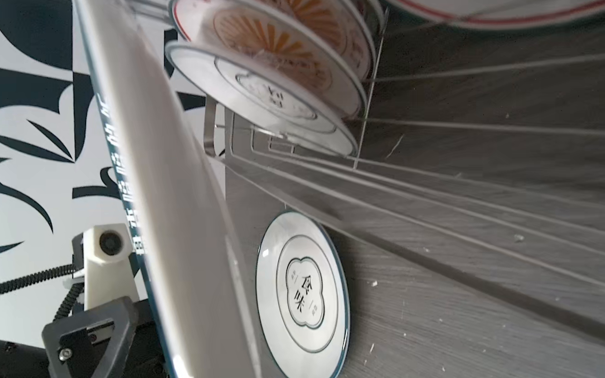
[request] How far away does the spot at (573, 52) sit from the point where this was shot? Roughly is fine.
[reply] Roughly 19cm
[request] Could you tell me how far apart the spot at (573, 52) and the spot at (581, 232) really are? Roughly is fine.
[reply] Roughly 9cm
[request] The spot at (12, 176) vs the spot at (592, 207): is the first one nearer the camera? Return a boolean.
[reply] False
